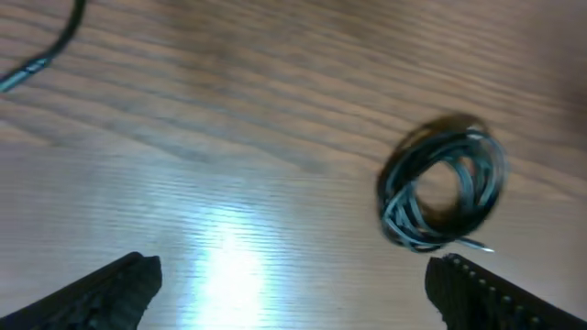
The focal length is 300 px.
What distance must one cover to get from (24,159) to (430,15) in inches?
10.96

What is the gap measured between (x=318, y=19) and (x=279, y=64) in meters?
0.04

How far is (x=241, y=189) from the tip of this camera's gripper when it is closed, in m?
0.12

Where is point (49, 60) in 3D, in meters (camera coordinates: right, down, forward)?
(-0.138, -0.059, 0.165)

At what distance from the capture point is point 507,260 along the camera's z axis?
29.6 centimetres

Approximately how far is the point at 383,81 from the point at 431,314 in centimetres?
23.5

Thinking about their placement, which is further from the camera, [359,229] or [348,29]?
[359,229]

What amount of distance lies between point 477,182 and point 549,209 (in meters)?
0.10

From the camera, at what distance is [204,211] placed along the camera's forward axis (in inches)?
8.31

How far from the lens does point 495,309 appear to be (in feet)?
0.23

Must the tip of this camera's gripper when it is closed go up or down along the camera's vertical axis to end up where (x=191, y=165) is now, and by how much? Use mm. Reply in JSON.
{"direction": "up", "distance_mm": 34}

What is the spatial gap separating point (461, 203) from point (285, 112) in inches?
6.97

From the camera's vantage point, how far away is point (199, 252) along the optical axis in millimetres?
219

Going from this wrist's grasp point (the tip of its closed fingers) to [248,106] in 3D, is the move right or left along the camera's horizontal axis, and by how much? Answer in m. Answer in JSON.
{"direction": "left", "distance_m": 0.031}

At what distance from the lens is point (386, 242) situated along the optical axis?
10.07 inches

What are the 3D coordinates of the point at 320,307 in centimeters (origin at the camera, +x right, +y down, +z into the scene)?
(2.2, 12.4, 26.0)

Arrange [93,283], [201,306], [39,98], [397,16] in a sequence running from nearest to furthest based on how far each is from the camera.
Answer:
[93,283]
[39,98]
[397,16]
[201,306]

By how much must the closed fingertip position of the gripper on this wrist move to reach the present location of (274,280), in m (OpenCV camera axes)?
(-0.016, 0.060, 0.146)

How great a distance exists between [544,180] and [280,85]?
0.867ft

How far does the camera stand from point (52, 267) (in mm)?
198

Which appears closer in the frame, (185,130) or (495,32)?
(185,130)

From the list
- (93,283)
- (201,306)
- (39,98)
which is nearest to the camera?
(93,283)

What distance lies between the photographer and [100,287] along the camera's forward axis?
0.07 metres

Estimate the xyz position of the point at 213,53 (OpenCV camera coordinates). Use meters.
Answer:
(-0.051, -0.069, 0.184)

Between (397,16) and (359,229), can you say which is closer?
(397,16)

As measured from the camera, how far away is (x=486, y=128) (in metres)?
0.24

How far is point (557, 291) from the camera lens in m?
0.33
